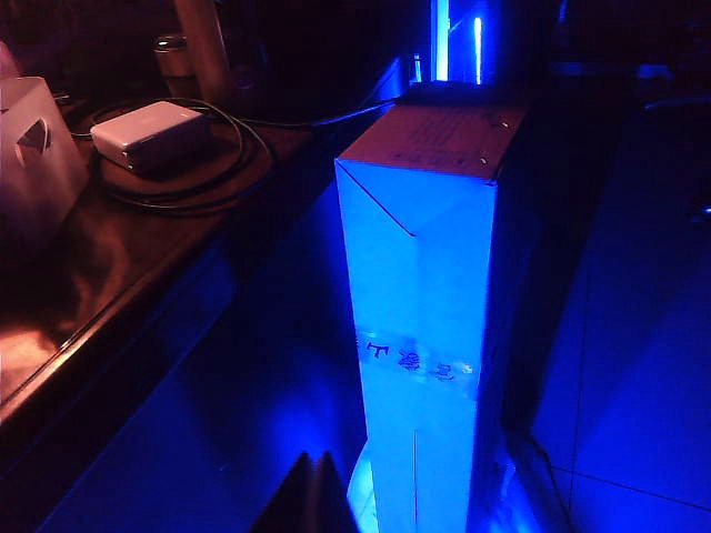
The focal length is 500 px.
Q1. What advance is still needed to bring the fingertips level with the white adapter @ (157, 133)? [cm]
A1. 35.8 centimetres

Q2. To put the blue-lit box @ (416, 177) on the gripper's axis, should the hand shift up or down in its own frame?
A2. Down

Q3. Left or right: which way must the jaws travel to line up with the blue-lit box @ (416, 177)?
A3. Right

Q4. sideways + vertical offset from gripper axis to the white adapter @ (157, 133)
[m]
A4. 0.172 metres to the left; 0.048 metres down

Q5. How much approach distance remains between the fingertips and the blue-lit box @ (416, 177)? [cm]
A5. 25.3 centimetres

